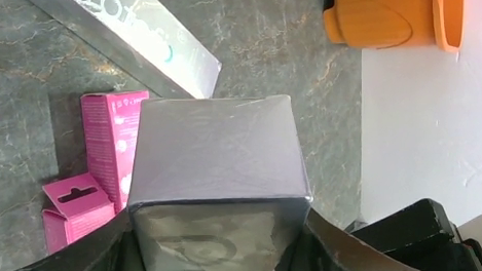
Question: To push the tabbed pink carton at (84, 208) off the nearer of the photo's left and right edges, which side of it do I poke, right or left?
Answer: right

Question: If the tabbed pink carton at (84, 208) must leave the photo by the nearest side, which way does it travel, right or left?
Answer: left

